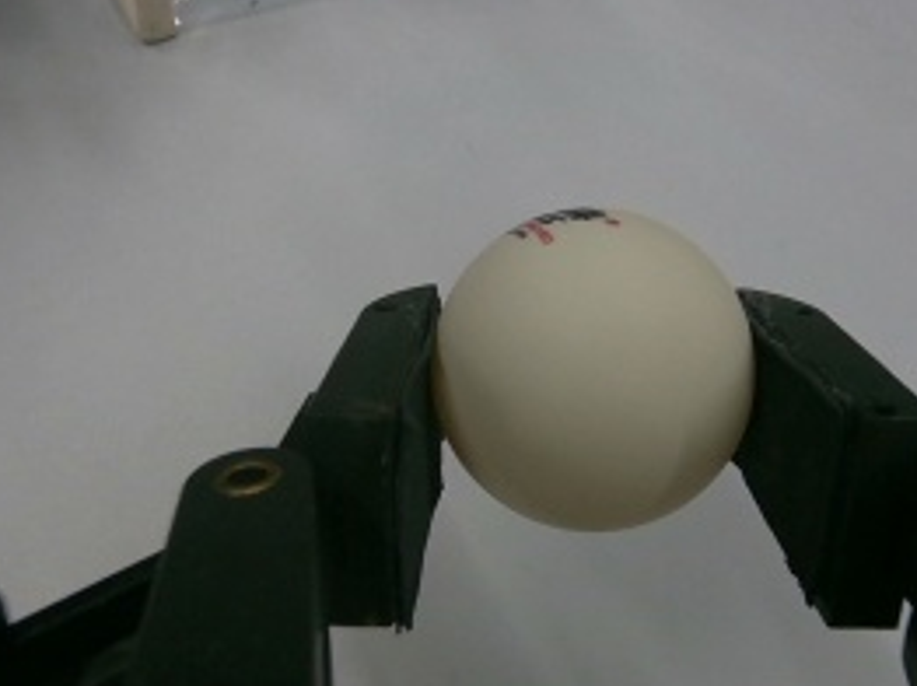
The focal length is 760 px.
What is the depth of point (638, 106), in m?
0.231
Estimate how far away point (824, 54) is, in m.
0.257
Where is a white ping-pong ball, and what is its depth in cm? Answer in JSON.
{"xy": [593, 372], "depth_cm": 6.8}
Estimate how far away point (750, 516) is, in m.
0.167
